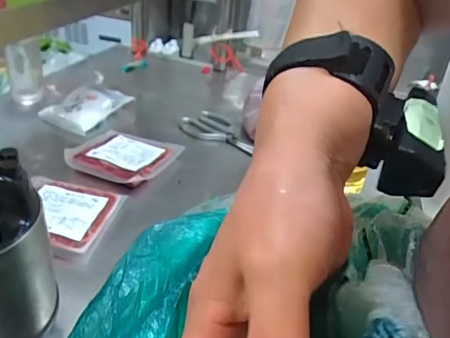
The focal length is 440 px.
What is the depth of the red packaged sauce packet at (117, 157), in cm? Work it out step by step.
Edge pixels: (64, 148), (162, 170)
Physical size ~ 17.9 cm
Size in pixels = sqrt((162 - 64)**2 + (170 - 148)**2) = 100 px
Depth = focal length * physical size / size in pixels = 440 * 17.9 / 100 = 78.8 cm
